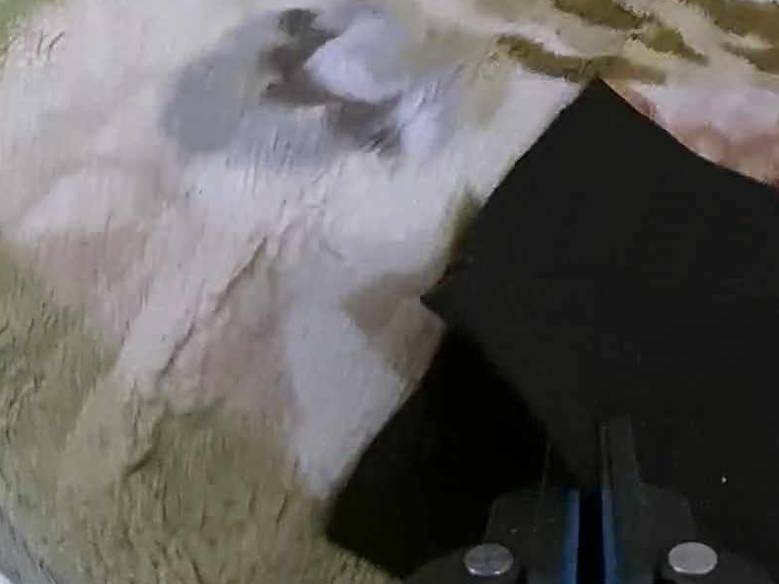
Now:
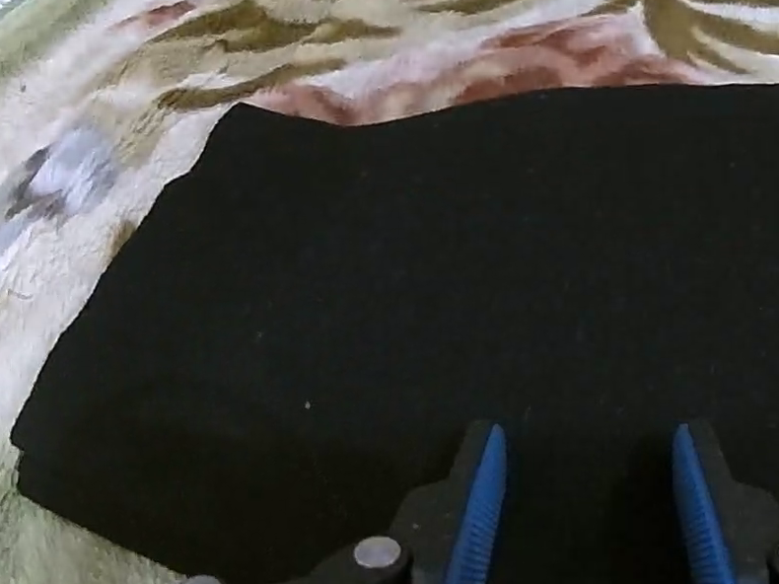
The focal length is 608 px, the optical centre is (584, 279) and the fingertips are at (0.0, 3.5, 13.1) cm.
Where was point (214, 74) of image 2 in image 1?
[550, 33]
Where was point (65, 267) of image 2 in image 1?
[402, 238]
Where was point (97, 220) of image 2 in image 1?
[435, 180]
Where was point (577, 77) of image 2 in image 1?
out of view
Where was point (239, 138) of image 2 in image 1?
[630, 147]
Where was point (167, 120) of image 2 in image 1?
[513, 75]
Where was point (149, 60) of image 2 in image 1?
out of view
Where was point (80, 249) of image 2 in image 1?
[418, 215]
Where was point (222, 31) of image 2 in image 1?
out of view
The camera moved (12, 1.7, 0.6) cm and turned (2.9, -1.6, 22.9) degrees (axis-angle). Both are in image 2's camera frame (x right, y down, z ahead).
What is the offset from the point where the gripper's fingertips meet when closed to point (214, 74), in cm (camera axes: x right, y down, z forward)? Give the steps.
In image 1: (550, 33)
Lens distortion: too large to triangulate
Depth by eye: about 21.7 cm
Right of the camera: about -16.0 cm
Down from the camera: about -8.9 cm
Offset = (right, down, depth) - fingertips = (-16.0, -8.9, 21.7) - (0.0, 3.5, 13.1) = (-16.0, -12.4, 8.6) cm
Between the fingers? no
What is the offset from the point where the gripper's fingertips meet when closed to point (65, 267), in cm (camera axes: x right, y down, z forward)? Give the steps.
In image 1: (402, 238)
Lens distortion: too large to triangulate
Depth by eye: about 13.7 cm
Right of the camera: about -16.1 cm
Down from the camera: about -0.4 cm
Offset = (right, down, depth) - fingertips = (-16.1, -0.4, 13.7) - (0.0, 3.5, 13.1) = (-16.1, -3.9, 0.6) cm
Between the fingers? no
